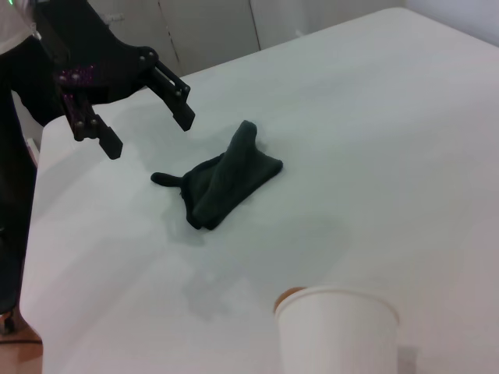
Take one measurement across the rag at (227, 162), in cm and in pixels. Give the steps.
Actual size: about 9.7 cm
Endpoints: (184, 200), (255, 139)
Size in pixels = sqrt((255 - 184)^2 + (200 - 139)^2) = 94 px
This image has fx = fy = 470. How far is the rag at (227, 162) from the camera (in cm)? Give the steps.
Distance from the camera = focal length * actual size / size in pixels = 470 * 9.7 / 94 = 48.5 cm
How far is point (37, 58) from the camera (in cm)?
122.3
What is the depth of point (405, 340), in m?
0.314
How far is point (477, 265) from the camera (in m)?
0.348
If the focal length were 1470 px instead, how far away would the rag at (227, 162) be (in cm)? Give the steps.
Distance from the camera = focal length * actual size / size in pixels = 1470 * 9.7 / 94 = 151.7 cm
